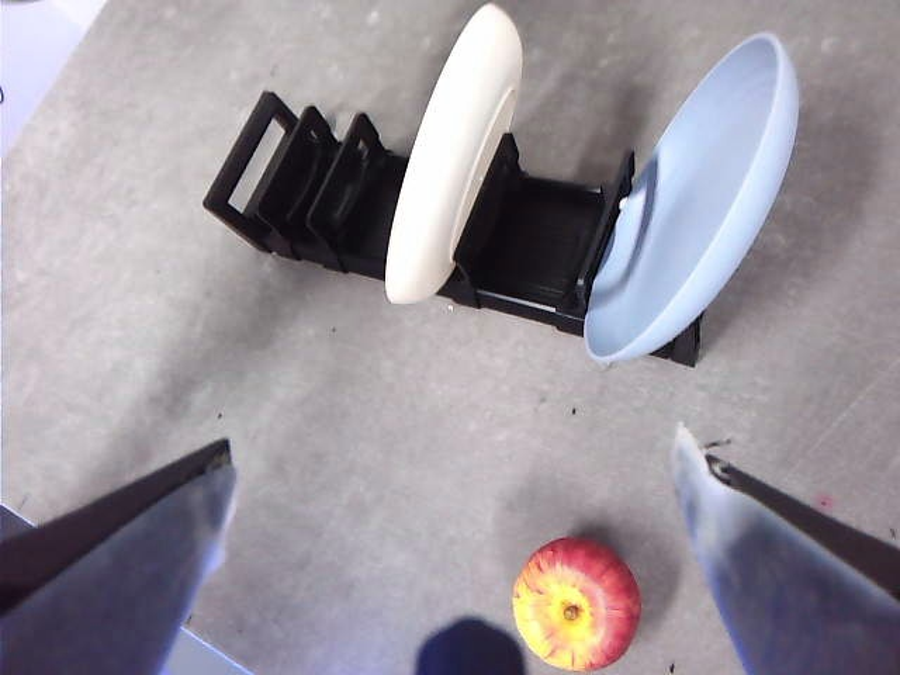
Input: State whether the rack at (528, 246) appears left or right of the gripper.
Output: For the rack at (528, 246), it's right.
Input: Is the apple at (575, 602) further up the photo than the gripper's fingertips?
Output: No.
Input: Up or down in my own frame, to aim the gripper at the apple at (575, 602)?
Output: It's down in the gripper's frame.
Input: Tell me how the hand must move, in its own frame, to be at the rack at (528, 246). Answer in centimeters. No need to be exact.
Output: Move 5 centimeters right, 4 centimeters down and 37 centimeters forward.
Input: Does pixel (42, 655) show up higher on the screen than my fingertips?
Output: No.
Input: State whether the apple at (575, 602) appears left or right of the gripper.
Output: For the apple at (575, 602), it's right.
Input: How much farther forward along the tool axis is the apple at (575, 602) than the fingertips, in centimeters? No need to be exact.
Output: 16 centimeters along the approach axis.
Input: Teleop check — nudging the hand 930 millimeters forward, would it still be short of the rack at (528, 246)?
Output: No
